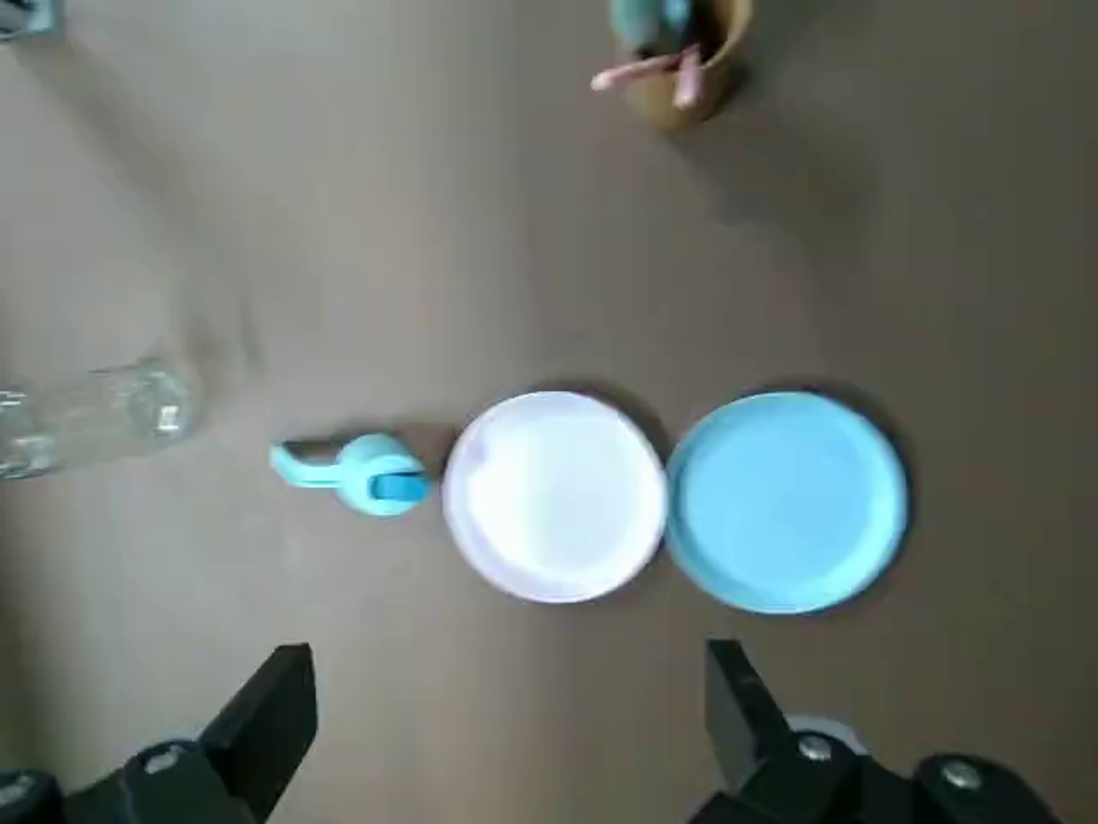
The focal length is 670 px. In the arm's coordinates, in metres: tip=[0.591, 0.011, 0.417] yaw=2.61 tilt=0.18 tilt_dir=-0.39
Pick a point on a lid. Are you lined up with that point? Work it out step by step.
Lid: at (354, 476)
Where the gripper would land: (629, 412)
Error right in the image ≈ -0.216 m
Error up in the image ≈ -0.047 m
Image right, in the arm's axes = (cos(yaw), sin(yaw)) = (cos(2.61), sin(2.61)) = (-0.862, 0.507)
Image up, in the arm's axes = (-sin(yaw), cos(yaw)) = (-0.507, -0.862)
Move = error right × image right + error up × image up = -0.216 × (-0.862, 0.507) + (-0.047) × (-0.507, -0.862) = (0.210, -0.069) m
Target = tip + move = (0.591, 0.011) + (0.210, -0.069) = (0.801, -0.058) m
Length of the move = √(0.210² + (-0.069)²) = 0.221 m
Lined up (within 0.02 m)? 0.221 ≥ 0.02, so no
